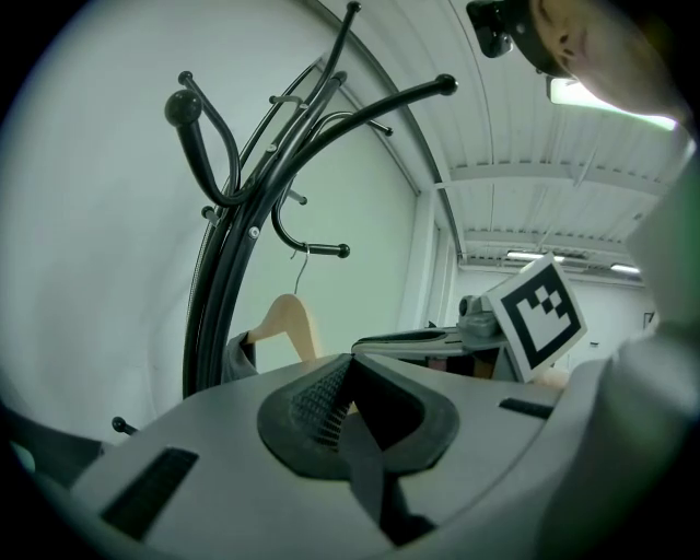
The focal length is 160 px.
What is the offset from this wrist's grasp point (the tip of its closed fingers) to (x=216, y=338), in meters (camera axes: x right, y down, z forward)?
(-0.143, 0.007, 0.023)

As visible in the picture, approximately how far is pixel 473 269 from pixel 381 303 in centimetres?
400.3

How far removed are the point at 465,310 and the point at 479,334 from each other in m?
0.05

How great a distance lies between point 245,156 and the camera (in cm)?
47.5

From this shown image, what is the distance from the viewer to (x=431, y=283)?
2352 mm

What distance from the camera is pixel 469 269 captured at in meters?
3.92

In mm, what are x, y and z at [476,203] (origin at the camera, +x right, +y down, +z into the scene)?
(1828, -1084, 1949)

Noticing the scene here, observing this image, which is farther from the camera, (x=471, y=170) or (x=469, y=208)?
(x=469, y=208)

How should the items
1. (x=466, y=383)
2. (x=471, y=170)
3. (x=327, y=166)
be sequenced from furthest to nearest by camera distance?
(x=471, y=170), (x=327, y=166), (x=466, y=383)

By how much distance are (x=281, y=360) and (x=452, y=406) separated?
78.2 cm

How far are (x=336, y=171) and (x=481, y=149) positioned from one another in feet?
5.20

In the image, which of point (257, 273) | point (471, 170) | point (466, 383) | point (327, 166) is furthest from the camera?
point (471, 170)

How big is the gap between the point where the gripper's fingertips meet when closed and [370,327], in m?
1.14

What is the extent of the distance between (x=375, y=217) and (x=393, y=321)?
3.095ft

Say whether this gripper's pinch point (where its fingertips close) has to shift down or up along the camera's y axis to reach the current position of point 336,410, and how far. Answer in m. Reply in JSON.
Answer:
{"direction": "down", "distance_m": 0.028}

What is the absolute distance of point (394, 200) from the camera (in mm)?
1311

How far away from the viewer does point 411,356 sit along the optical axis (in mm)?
120

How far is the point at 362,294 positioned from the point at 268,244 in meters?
0.67

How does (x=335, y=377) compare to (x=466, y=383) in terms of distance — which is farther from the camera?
(x=335, y=377)

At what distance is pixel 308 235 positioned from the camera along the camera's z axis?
0.73 metres

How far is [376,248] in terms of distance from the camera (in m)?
1.16

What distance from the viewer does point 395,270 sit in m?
1.42

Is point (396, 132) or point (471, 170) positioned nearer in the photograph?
point (396, 132)

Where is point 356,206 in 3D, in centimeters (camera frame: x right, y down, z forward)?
(3.1, -43.5, 94.9)

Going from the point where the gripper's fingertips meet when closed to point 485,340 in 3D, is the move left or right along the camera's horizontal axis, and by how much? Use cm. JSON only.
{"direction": "right", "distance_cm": 8.6}

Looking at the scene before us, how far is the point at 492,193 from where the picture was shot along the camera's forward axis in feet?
5.32

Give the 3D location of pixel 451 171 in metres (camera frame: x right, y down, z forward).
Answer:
(1.143, -1.222, 1.519)
